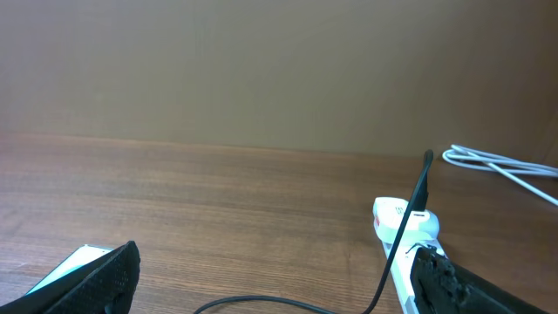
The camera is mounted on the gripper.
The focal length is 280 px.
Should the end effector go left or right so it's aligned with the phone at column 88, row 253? Left
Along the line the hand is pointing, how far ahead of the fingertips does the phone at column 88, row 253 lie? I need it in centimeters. About 18.0 centimeters
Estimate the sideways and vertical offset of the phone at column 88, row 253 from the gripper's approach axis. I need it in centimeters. Left 22.3 centimeters / down 17.0 centimeters
